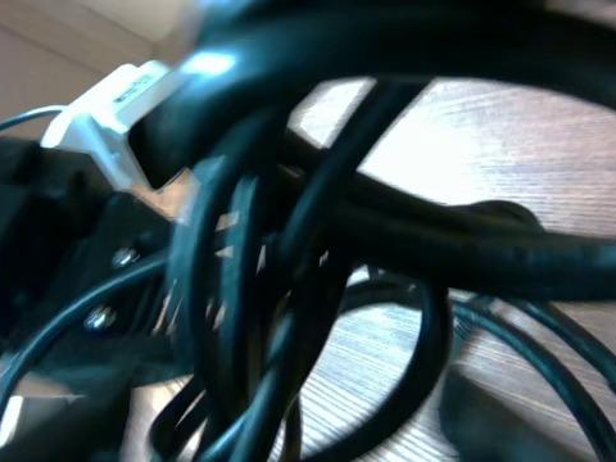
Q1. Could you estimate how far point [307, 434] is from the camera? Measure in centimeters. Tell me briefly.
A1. Measured from the camera, point [307, 434] is 35.1cm away.

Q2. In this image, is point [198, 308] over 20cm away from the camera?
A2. no

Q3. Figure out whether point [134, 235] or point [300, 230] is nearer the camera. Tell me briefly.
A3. Comparing how far point [300, 230] and point [134, 235] are from the camera, the nearer is point [300, 230].

